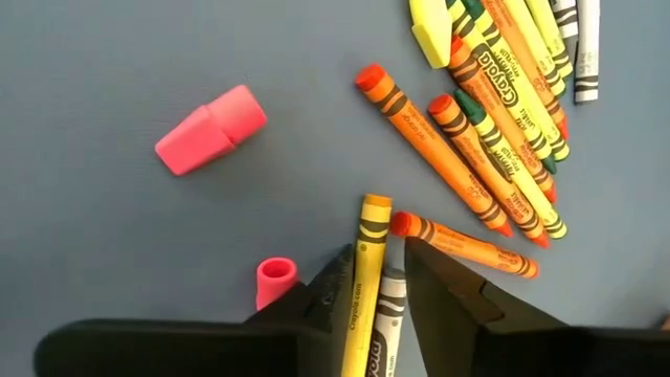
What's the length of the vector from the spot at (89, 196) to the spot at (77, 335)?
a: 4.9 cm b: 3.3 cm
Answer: a
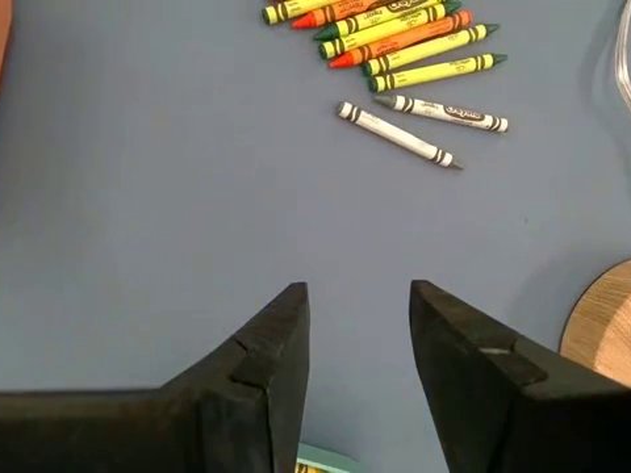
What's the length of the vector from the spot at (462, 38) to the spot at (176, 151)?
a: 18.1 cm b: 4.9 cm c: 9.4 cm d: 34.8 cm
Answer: a
